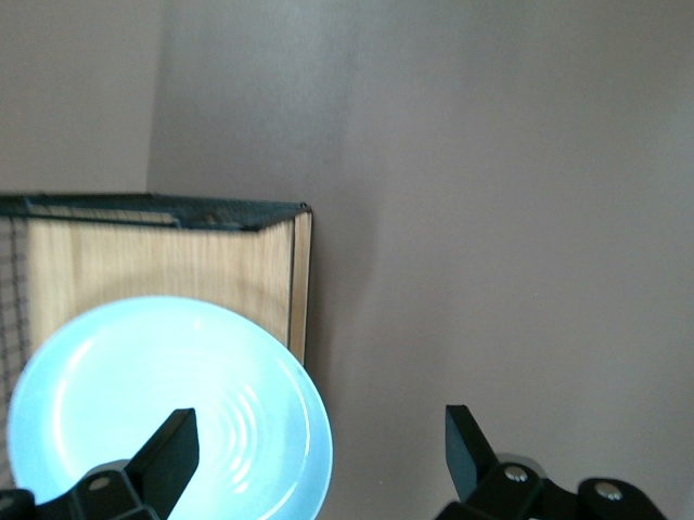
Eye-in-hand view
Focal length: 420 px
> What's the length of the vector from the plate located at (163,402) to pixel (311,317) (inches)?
Approximately 7.3 in
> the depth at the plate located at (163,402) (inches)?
Approximately 9.8 in
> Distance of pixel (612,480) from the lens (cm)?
Approximately 9.8 cm
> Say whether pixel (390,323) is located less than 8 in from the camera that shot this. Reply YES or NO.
NO
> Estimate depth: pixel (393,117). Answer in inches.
Approximately 15.1 in
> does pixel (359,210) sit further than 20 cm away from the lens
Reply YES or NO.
YES
